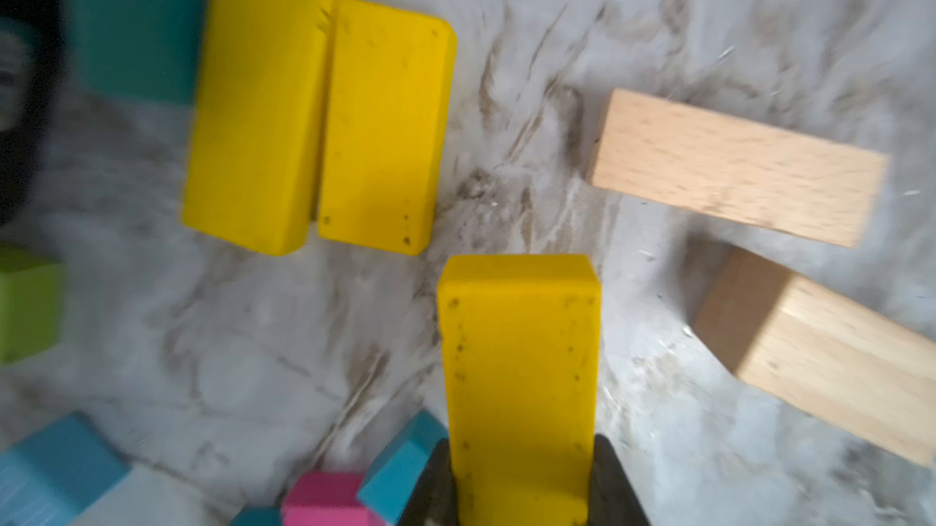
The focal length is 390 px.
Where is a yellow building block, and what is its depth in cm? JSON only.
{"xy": [516, 304], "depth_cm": 6.9}
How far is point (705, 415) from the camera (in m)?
0.134
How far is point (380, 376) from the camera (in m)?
0.133
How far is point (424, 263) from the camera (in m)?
0.125
